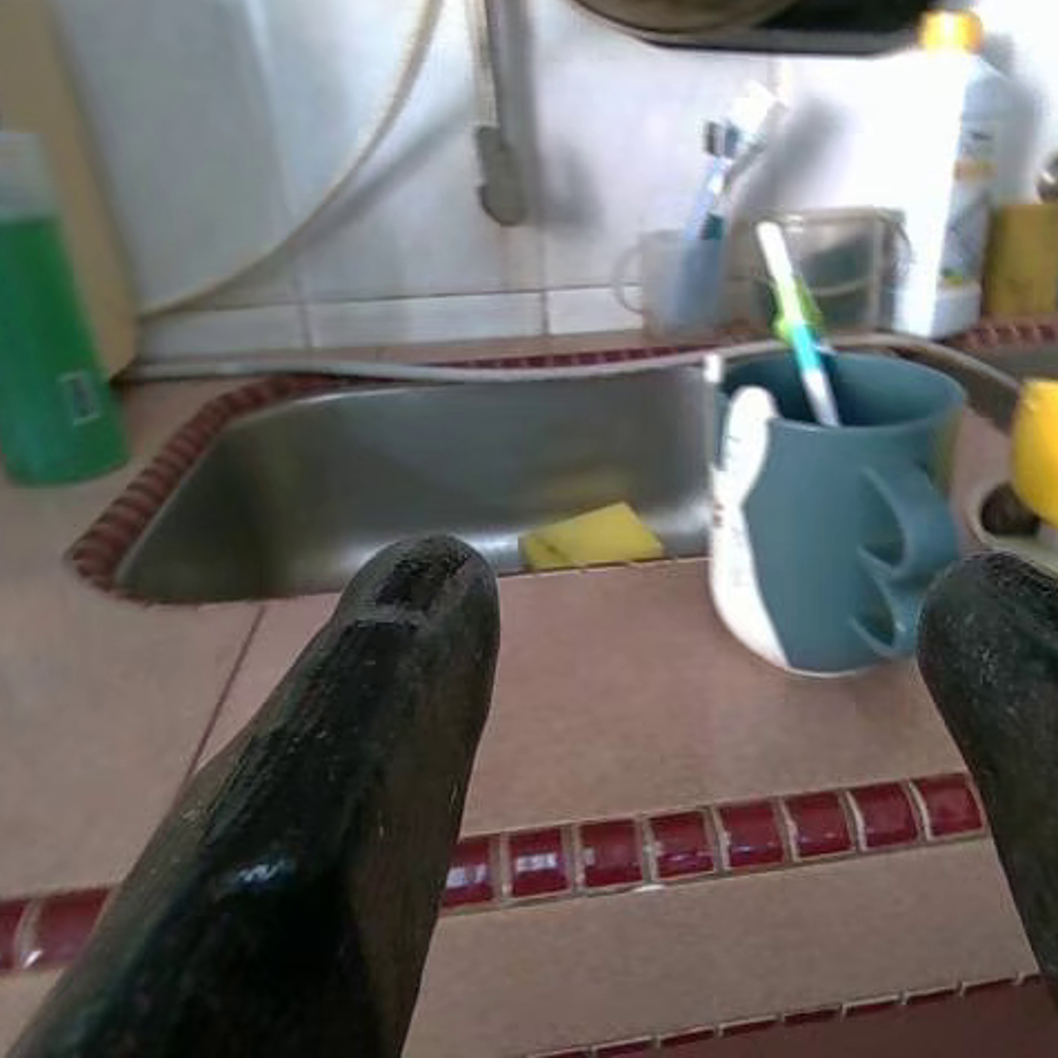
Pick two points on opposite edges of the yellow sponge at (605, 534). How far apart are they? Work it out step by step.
Physical span ~ 10.2 cm
Endpoints: (520, 543), (653, 530)
Span in the image = sqrt((653 - 520)**2 + (543 - 530)**2) = 134 px
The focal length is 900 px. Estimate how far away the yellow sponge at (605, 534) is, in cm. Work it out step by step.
Distance from the camera = focal length * physical span / span in the image = 900 * 10.2 / 134 = 68.5 cm
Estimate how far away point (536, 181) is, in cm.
69.5
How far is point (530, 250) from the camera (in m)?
0.717
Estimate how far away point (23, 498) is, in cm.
46.0
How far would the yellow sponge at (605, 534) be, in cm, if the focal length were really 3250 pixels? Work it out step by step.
Distance from the camera = focal length * physical span / span in the image = 3250 * 10.2 / 134 = 247.4 cm
